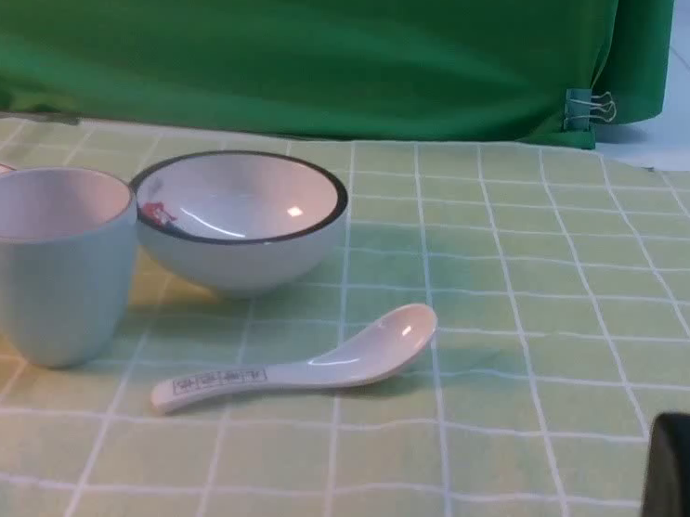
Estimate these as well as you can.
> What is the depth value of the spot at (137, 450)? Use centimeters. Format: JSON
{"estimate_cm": 33.3}
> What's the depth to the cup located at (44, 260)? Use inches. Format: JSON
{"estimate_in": 13.4}
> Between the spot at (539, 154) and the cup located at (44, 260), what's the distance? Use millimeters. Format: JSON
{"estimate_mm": 373}
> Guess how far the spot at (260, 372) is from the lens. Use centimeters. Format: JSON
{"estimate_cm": 36.2}
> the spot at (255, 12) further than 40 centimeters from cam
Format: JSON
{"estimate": true}
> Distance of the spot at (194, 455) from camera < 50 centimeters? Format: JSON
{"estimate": true}
